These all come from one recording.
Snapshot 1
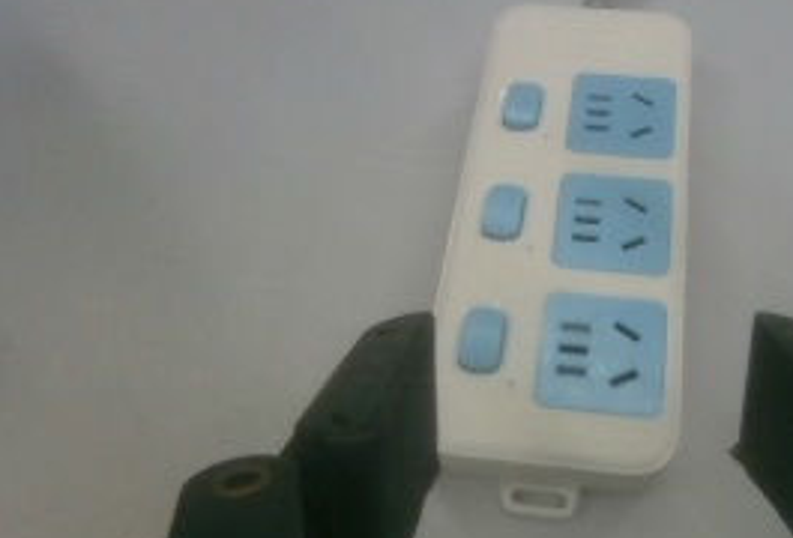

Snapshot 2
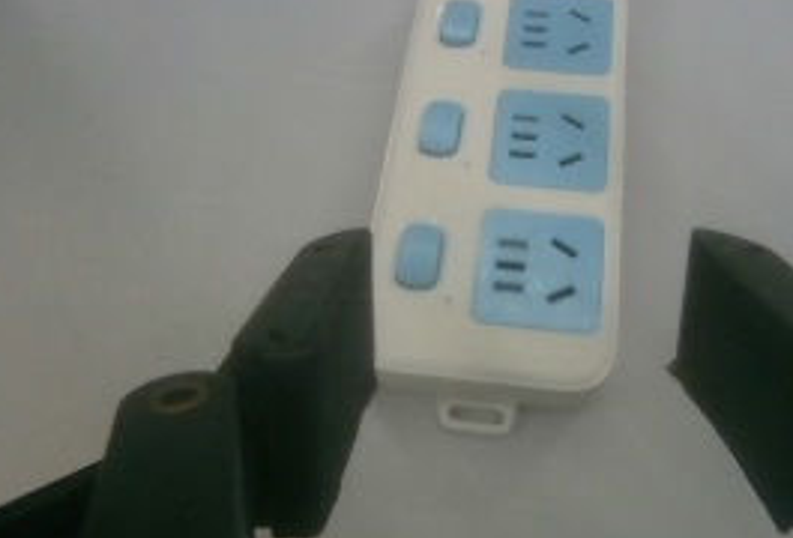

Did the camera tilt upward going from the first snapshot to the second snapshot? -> no
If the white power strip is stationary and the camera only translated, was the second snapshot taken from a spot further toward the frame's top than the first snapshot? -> no
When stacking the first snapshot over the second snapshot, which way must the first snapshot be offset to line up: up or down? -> up
